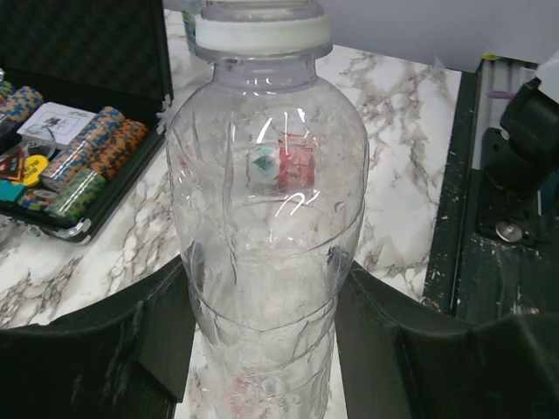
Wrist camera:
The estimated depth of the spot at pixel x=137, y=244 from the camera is 41 cm.
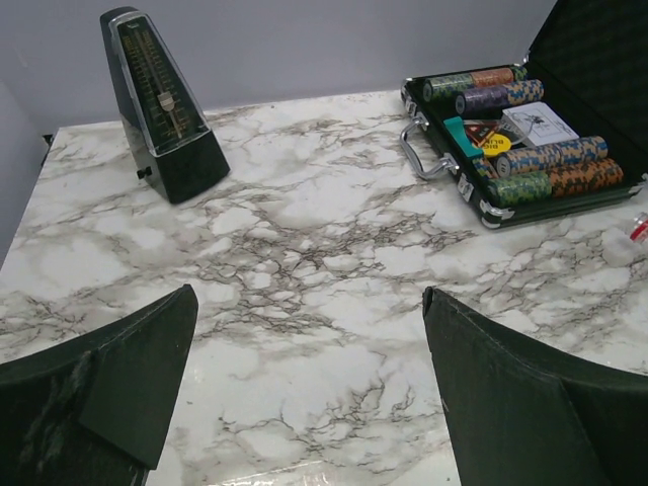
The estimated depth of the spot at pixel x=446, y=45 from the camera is 63 cm.
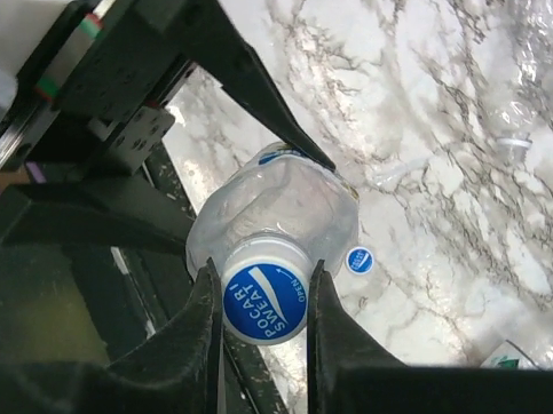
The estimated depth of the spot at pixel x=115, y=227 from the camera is 18 cm.
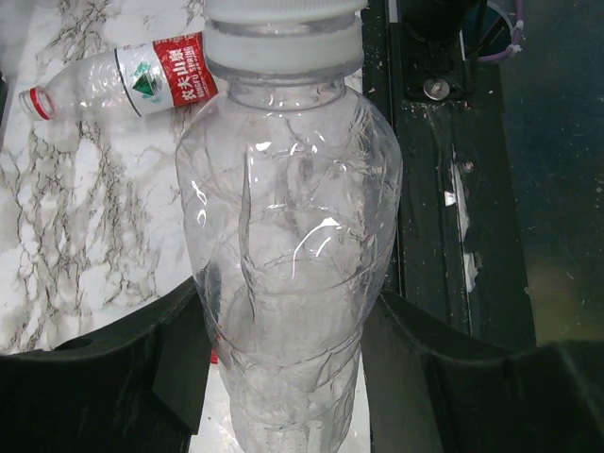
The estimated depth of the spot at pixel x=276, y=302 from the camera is 8 cm.
